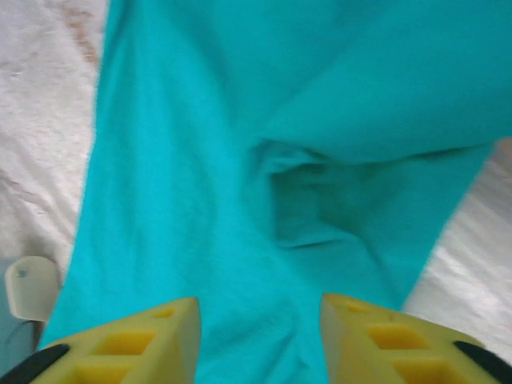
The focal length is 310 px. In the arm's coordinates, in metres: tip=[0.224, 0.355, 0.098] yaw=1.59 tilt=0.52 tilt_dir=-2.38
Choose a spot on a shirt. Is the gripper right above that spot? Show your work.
Shirt: pixel (201, 160)
Where the gripper would land: (308, 254)
Error right in the image ≈ -0.060 m
Error up in the image ≈ 0.048 m
Image right, in the arm's axes = (cos(yaw), sin(yaw)) = (cos(1.59), sin(1.59)) = (-0.019, 1.000)
Image up, in the arm's axes = (-sin(yaw), cos(yaw)) = (-1.000, -0.019)
Move = error right × image right + error up × image up = -0.060 × (-0.019, 1.000) + 0.048 × (-1.000, -0.019) = (-0.047, -0.061) m
New position = tip + move = (0.224, 0.355) + (-0.047, -0.061) = (0.177, 0.294) m
Length of the move = √((-0.047)² + (-0.061)²) = 0.077 m
Lined up (within 0.02 m)? 0.077 ≥ 0.02, so no
